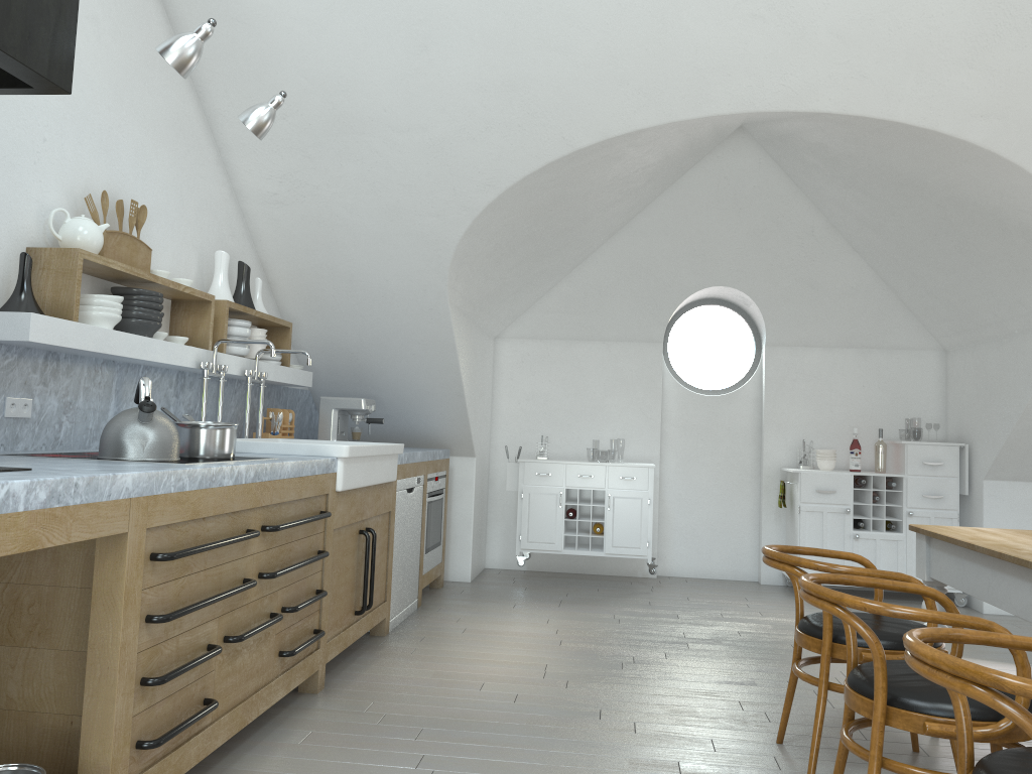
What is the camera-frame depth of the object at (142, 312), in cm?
373.3
